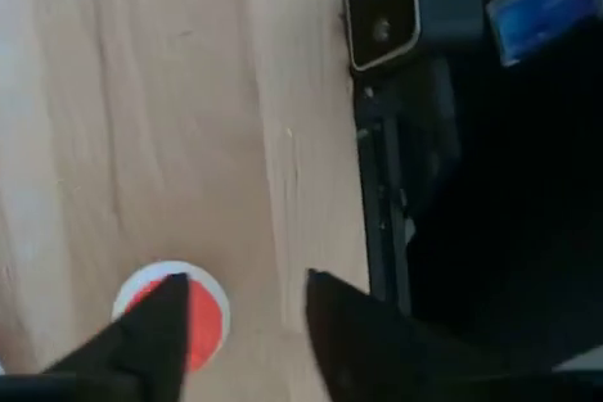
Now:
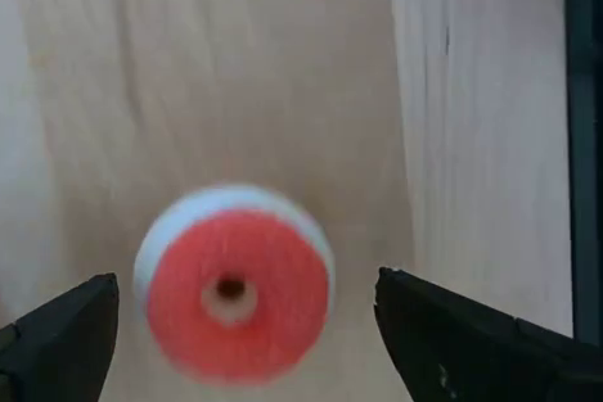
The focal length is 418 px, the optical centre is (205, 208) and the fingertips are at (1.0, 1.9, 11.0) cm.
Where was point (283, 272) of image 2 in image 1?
[196, 311]
